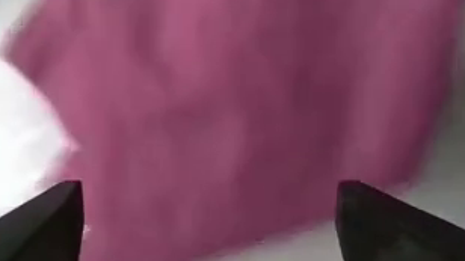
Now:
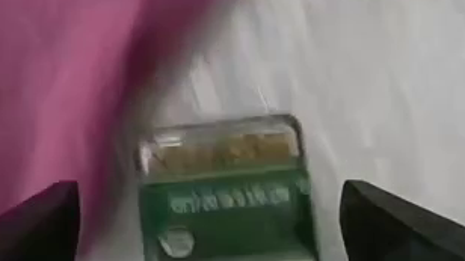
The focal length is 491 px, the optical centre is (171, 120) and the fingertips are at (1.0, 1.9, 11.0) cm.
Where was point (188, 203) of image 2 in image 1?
out of view
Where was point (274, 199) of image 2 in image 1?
out of view
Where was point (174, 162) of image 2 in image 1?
out of view
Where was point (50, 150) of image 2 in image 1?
[383, 76]
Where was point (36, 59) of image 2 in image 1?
out of view
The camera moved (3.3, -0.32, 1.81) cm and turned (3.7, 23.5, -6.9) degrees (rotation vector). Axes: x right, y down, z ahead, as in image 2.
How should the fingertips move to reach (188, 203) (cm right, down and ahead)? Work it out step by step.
Same point in image 1: out of view, so can't triangulate
Depth by eye ≈ 11.4 cm
Right of the camera = (x − centre x) × depth ÷ focal length = (188 − 171) × 11.4 ÷ 491 = 0.4 cm
Down from the camera = (y − centre y) × depth ÷ focal length = (203 − 120) × 11.4 ÷ 491 = 1.9 cm
From the fingertips = (right, down, depth) − fingertips = (0.4, 1.9, 11.4) − (1.0, 1.9, 11.0) = (-0.6, 0.0, 0.4) cm
Would the fingertips close on that exact spot? yes
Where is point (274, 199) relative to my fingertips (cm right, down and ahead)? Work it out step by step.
Same point in image 1: out of view, so can't triangulate
Depth by eye ≈ 11.5 cm
Right of the camera = (x − centre x) × depth ÷ focal length = (274 − 171) × 11.5 ÷ 491 = 2.4 cm
Down from the camera = (y − centre y) × depth ÷ focal length = (199 − 120) × 11.5 ÷ 491 = 1.9 cm
From the fingertips = (right, down, depth) − fingertips = (2.4, 1.9, 11.5) − (1.0, 1.9, 11.0) = (1.4, 0.0, 0.5) cm
Would the fingertips close on that exact spot? maybe
